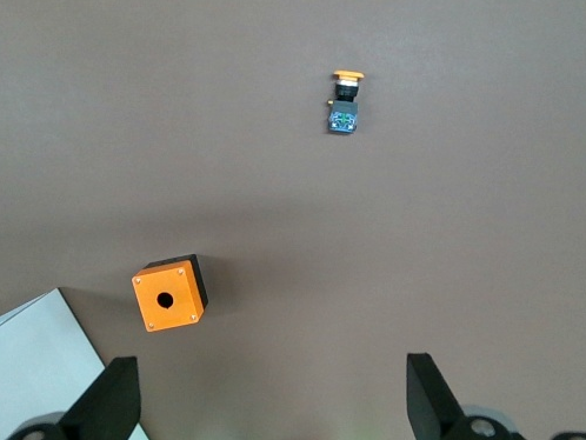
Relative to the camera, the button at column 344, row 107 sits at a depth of 57.4 cm.
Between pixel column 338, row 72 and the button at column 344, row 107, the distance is 4.9 cm.
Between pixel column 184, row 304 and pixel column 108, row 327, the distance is 15.9 cm.
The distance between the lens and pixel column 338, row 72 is 58.1 cm.
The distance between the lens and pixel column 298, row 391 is 69.5 cm.
